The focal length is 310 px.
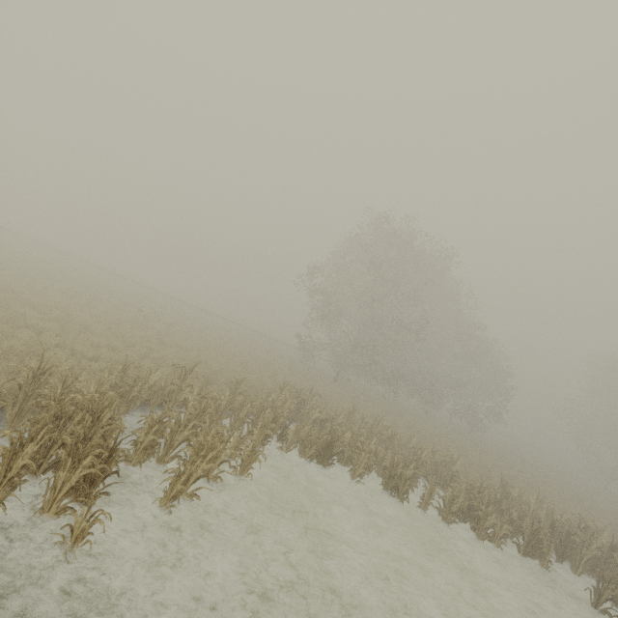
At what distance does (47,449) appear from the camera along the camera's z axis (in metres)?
5.98

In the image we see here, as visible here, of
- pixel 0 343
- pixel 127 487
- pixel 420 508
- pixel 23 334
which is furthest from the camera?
pixel 420 508

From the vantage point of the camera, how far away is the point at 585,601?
11.1m

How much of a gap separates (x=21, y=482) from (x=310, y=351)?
2941 cm

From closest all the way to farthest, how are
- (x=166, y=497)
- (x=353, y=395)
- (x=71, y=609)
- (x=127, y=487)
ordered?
(x=71, y=609), (x=166, y=497), (x=127, y=487), (x=353, y=395)

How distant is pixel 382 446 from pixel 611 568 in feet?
33.4

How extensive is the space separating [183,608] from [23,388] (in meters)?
5.49

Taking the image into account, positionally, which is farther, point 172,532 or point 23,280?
point 23,280

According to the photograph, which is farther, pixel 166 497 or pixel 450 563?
pixel 450 563

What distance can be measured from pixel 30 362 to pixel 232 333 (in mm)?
23913

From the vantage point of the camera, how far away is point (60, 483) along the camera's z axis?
535 cm

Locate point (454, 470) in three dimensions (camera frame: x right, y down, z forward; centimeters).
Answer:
(732, 815, 1557)

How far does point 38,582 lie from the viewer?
4668 mm

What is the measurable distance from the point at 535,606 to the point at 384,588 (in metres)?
6.00

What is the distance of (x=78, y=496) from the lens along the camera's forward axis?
5.83 metres

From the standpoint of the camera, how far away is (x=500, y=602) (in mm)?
9375

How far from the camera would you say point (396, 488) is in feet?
39.6

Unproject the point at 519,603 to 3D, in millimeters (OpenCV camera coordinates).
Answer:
(6563, 9189, 9656)

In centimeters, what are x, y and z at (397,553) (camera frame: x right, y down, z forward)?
(273, 758, 956)

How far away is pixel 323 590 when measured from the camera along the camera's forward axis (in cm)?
702

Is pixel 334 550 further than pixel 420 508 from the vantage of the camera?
No
